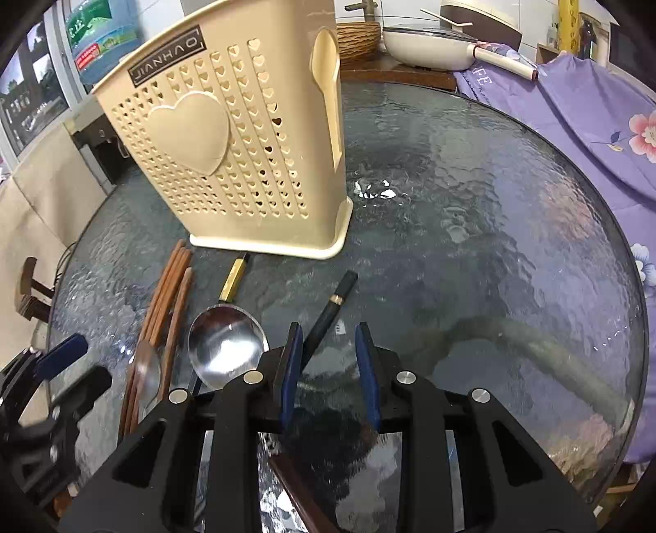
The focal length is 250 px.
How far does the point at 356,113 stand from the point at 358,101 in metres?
0.058

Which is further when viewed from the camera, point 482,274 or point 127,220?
point 127,220

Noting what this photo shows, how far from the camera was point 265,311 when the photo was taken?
153 millimetres

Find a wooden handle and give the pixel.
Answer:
[295, 484]

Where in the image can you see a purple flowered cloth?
(595, 123)

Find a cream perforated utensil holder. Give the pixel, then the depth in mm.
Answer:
(234, 140), 105 mm

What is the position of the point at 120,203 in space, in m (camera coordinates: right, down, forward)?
(-0.330, -0.097, 0.292)

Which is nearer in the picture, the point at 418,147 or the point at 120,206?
the point at 418,147

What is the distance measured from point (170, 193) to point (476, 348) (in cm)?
22.2

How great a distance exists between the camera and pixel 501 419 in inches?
2.07

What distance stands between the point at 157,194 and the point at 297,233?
9.92 inches

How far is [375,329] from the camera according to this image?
13.8 centimetres

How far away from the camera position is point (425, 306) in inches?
5.55

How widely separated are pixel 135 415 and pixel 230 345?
0.095 m

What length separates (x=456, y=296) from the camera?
0.141 meters

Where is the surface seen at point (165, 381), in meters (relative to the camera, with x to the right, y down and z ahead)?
(-0.106, 0.076, 0.127)

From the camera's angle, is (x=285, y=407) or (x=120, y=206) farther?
(x=120, y=206)

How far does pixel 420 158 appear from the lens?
9.06 inches

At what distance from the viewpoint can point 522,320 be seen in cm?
12.3

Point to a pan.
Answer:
[435,49]

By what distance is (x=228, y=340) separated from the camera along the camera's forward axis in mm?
118
